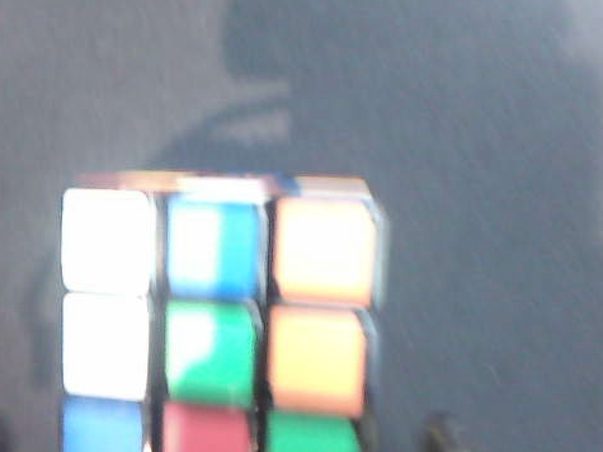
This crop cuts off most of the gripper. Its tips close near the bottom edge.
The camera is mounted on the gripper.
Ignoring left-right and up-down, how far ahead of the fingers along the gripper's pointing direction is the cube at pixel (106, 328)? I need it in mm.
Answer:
17
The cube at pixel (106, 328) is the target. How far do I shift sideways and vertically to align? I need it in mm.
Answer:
left: 23, up: 7
